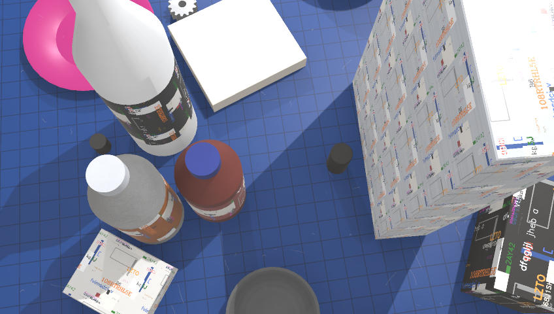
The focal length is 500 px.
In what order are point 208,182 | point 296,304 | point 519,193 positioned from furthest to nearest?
point 296,304 > point 519,193 > point 208,182

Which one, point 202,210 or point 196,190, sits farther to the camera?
point 202,210

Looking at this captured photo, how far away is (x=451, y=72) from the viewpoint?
0.308 meters

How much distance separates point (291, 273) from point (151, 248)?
0.510 ft

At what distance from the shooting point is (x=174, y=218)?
20.01 inches

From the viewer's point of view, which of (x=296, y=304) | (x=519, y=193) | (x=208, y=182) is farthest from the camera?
(x=296, y=304)

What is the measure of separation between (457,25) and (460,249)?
325 millimetres

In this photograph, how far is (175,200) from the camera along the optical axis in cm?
50.2

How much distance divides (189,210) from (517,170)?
1.184 feet

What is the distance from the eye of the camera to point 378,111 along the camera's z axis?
19.34 inches

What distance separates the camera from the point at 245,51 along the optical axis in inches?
23.21

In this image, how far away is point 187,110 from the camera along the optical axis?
1.701 feet

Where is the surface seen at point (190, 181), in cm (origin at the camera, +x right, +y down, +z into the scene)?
(-7.7, 2.2, 44.9)

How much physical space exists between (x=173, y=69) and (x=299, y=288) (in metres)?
0.254

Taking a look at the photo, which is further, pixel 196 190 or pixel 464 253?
pixel 464 253

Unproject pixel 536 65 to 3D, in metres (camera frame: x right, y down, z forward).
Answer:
(0.142, -0.050, 0.274)

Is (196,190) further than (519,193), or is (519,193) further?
(519,193)

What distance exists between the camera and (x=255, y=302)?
1.722ft

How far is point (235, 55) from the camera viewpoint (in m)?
0.588

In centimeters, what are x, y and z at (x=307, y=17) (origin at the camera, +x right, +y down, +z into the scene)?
(3.8, -17.5, 62.9)

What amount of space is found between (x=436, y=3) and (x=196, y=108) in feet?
1.102

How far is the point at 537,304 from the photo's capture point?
1.504ft

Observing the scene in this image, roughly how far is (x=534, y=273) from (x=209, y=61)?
40.3cm
